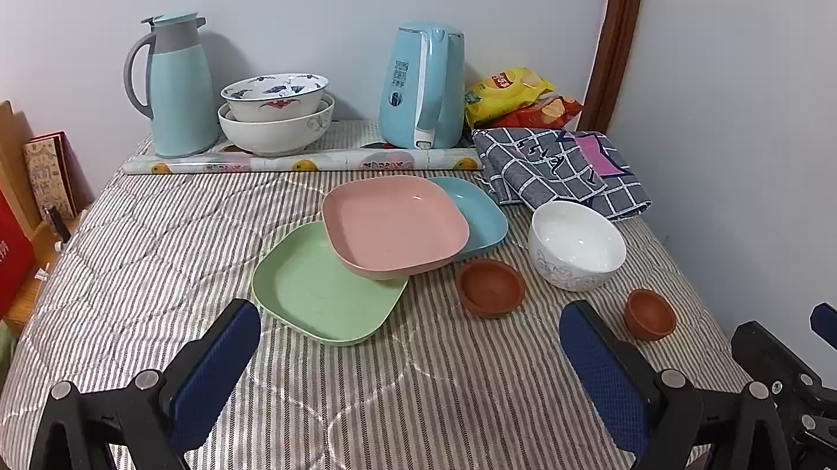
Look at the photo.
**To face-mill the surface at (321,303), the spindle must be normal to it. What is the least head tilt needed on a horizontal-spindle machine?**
about 86 deg

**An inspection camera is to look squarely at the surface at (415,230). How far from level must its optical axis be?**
about 79 deg

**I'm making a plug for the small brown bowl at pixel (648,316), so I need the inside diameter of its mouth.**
about 6.4 cm

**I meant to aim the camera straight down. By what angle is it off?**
about 48 deg

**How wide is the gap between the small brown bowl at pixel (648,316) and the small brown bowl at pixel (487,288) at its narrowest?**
about 12.1 cm

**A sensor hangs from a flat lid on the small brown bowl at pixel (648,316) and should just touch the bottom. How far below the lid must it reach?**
about 1.9 cm

